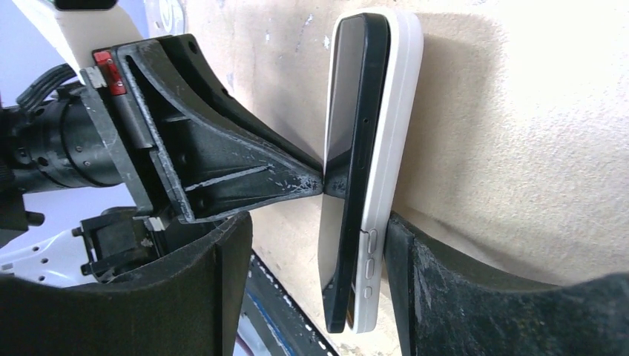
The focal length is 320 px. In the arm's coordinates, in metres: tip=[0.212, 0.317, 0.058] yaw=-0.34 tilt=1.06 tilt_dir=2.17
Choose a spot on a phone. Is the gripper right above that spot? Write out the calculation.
Phone: pixel (356, 111)
Where the gripper would land: (332, 211)
Error right in the image ≈ 0.021 m
Error up in the image ≈ 0.050 m
Image right, in the arm's axes = (cos(yaw), sin(yaw)) = (cos(-0.34), sin(-0.34)) = (0.943, -0.333)
Image up, in the arm's axes = (-sin(yaw), cos(yaw)) = (0.333, 0.943)
Move = error right × image right + error up × image up = 0.021 × (0.943, -0.333) + 0.050 × (0.333, 0.943) = (0.036, 0.040) m
New position = tip + move = (0.212, 0.317) + (0.036, 0.040) = (0.248, 0.357) m
Distance to move = √(0.036² + 0.040²) = 0.054 m
Lined up (within 0.02 m)? 0.054 ≥ 0.02, so no
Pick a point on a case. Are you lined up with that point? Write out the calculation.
Case: pixel (393, 111)
Where the gripper would land: (332, 211)
Error right in the image ≈ 0.030 m
Error up in the image ≈ 0.050 m
Image right, in the arm's axes = (cos(yaw), sin(yaw)) = (cos(-0.34), sin(-0.34)) = (0.943, -0.333)
Image up, in the arm's axes = (-sin(yaw), cos(yaw)) = (0.333, 0.943)
Move = error right × image right + error up × image up = 0.030 × (0.943, -0.333) + 0.050 × (0.333, 0.943) = (0.045, 0.037) m
New position = tip + move = (0.212, 0.317) + (0.045, 0.037) = (0.257, 0.354) m
Distance to move = √(0.045² + 0.037²) = 0.058 m
Lined up (within 0.02 m)? 0.058 ≥ 0.02, so no
